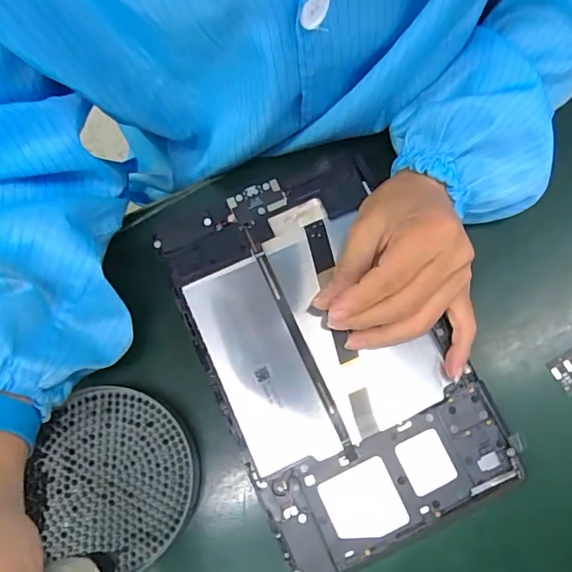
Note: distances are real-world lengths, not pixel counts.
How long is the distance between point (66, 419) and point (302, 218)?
206mm

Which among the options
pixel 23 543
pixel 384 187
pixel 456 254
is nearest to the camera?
pixel 23 543

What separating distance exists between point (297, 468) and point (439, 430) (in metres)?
0.091

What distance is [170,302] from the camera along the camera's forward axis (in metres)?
0.358

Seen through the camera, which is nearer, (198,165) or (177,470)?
(177,470)

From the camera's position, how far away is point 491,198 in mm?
314

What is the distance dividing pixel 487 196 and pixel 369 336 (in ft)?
0.410

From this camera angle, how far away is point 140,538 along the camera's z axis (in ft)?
0.985

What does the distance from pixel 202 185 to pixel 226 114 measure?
0.065m

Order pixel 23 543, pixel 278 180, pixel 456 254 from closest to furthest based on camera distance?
1. pixel 23 543
2. pixel 456 254
3. pixel 278 180

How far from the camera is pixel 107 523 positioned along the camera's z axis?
304 mm

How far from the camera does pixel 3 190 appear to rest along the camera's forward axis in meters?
0.304

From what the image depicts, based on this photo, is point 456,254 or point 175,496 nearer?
point 456,254

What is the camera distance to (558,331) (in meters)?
0.322

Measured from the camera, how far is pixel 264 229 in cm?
33.1

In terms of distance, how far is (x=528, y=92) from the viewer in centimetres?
29.2

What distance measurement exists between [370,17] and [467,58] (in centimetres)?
8.7

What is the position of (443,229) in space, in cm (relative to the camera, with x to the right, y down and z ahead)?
(8.6, -3.0, 25.5)

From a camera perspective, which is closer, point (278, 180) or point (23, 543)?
point (23, 543)

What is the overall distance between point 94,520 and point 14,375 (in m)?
0.113

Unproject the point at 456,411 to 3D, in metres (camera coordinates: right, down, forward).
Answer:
(0.106, 0.078, 0.286)

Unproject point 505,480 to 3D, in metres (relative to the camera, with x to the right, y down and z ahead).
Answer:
(0.132, 0.117, 0.272)

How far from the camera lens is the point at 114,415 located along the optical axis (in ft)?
1.060
